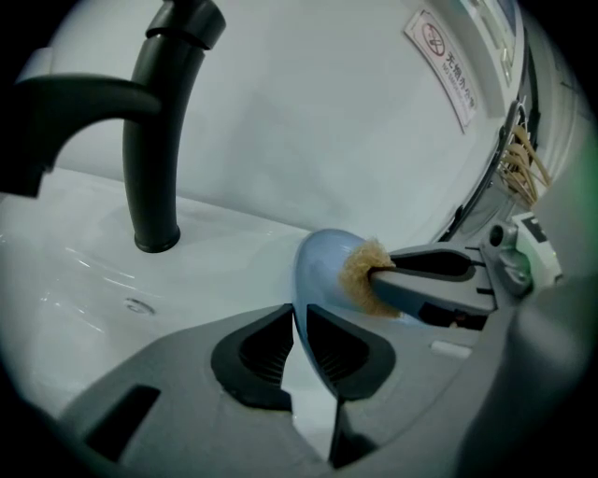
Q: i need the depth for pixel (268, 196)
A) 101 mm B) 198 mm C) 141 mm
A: B) 198 mm
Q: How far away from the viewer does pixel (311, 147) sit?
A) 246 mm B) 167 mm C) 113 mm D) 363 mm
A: B) 167 mm
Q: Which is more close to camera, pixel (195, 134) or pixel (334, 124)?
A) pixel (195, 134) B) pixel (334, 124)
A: A) pixel (195, 134)
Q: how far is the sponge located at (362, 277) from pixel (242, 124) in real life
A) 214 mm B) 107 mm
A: A) 214 mm
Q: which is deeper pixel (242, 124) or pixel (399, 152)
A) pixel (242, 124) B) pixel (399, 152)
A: B) pixel (399, 152)
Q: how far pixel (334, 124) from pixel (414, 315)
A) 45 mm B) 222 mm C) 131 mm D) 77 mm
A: B) 222 mm
